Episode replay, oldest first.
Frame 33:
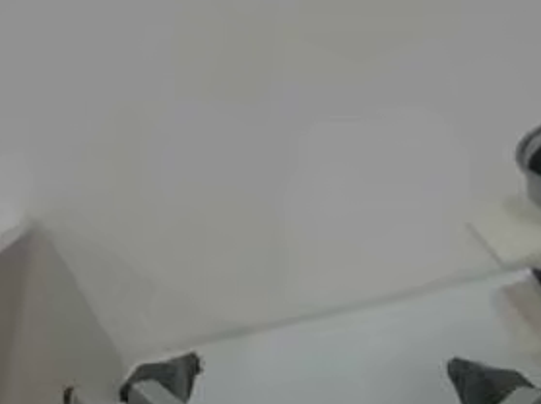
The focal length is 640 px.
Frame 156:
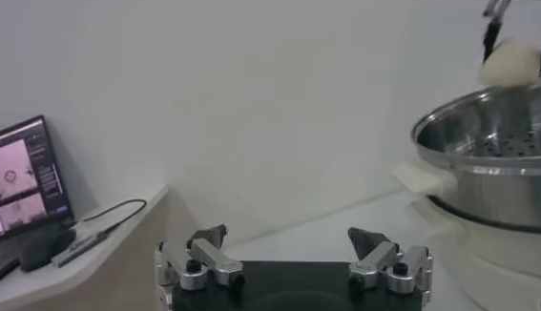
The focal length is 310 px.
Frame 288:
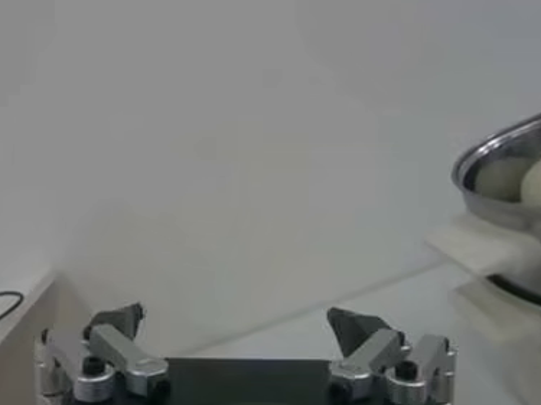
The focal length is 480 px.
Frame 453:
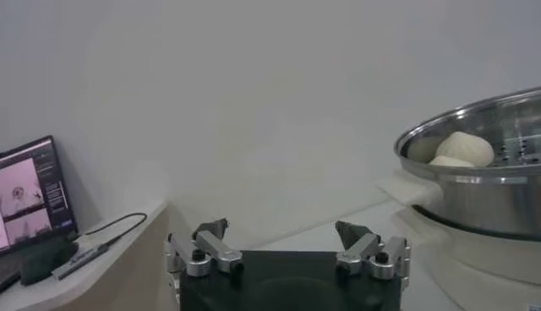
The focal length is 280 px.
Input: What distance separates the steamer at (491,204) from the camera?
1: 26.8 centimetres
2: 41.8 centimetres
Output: 1
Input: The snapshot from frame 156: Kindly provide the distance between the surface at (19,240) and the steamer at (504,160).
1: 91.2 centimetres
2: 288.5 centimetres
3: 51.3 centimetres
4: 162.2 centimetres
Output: 1
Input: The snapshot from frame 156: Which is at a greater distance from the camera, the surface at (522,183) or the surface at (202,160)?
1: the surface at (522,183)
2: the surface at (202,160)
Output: 2
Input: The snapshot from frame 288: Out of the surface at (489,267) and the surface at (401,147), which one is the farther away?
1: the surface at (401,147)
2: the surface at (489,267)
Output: 1
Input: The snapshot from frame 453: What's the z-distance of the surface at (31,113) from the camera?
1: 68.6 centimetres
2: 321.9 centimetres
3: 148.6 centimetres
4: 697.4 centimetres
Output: 1
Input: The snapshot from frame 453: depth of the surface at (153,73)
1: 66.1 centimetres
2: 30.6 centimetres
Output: 1
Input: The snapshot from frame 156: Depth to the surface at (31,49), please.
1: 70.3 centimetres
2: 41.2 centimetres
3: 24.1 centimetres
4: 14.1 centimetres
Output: 1
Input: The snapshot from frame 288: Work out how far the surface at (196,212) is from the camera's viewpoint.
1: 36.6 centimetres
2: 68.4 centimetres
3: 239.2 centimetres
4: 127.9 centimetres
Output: 2
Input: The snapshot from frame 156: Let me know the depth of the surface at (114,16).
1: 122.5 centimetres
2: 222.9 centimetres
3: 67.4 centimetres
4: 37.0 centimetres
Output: 3
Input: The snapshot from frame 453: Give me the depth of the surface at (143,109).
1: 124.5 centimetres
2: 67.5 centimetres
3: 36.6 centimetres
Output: 2
